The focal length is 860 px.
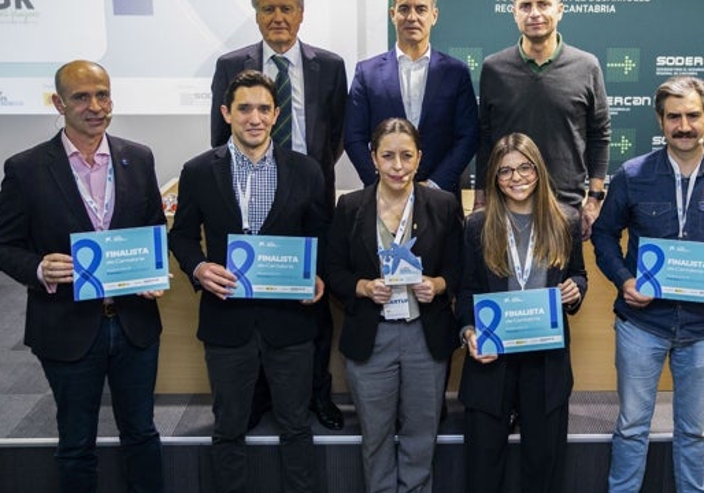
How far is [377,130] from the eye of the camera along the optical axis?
2.77m

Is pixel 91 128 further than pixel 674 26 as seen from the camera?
No

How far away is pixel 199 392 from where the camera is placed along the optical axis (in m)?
3.85

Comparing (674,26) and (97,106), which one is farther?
(674,26)

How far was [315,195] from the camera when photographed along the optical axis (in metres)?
2.89

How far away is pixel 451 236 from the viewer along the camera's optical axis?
287cm

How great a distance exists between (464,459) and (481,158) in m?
1.17

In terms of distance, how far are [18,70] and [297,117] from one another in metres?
3.21

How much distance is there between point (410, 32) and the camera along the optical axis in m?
3.15

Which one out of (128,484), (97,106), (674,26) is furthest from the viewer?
(674,26)

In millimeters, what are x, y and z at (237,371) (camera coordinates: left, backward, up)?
(388, -2934, -425)

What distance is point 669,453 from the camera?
10.9 ft

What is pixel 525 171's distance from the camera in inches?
104

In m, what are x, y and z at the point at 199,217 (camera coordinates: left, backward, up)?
(0.51, -2.91, 0.10)

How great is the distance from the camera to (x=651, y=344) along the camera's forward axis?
2.84 metres

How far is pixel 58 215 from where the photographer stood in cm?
270

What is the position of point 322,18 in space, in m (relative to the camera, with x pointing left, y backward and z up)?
(0.19, -5.56, 1.48)

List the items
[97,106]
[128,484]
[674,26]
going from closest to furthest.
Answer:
[97,106] < [128,484] < [674,26]

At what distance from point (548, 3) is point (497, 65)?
0.28 metres

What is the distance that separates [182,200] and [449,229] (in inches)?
35.2

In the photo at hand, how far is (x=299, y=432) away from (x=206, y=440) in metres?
0.50

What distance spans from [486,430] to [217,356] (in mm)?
941

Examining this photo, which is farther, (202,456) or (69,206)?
(202,456)
